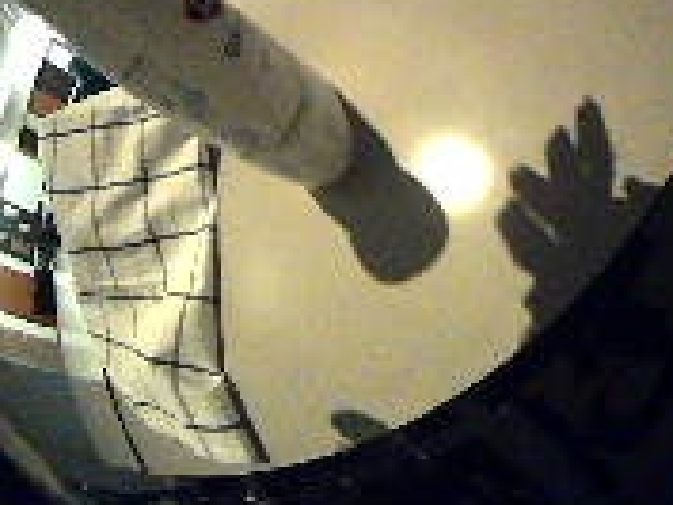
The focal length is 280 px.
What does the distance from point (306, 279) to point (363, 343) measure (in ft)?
0.17

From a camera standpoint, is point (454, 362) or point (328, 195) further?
point (328, 195)

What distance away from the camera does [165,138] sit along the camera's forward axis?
232 mm

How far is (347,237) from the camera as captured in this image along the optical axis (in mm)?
167

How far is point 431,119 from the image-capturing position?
0.444 ft

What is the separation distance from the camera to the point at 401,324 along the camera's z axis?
0.15 meters

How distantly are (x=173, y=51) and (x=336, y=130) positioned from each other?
90mm

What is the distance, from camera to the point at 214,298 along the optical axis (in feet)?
0.77

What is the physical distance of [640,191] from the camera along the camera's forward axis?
0.08 meters

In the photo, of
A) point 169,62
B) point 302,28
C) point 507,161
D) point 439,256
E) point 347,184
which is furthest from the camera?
point 302,28

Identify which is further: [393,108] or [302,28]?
[302,28]

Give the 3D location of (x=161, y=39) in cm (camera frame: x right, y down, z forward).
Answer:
(-6.6, -6.3, 7.5)

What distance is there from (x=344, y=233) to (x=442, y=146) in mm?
73

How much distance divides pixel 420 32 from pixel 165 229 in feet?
0.86

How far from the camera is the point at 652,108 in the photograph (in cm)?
6.8

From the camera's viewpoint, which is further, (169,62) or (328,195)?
(328,195)

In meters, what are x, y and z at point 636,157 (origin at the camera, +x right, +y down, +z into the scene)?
(0.126, -0.024, 0.078)

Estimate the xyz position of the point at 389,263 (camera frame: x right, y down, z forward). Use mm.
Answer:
(26, 6, 152)

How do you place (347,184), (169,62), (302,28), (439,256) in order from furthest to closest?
(302,28) → (347,184) → (439,256) → (169,62)

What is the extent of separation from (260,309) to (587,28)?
26.2cm

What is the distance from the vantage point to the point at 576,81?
0.09 m

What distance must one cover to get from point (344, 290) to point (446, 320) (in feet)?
0.19

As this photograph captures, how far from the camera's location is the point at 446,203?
13.3 cm
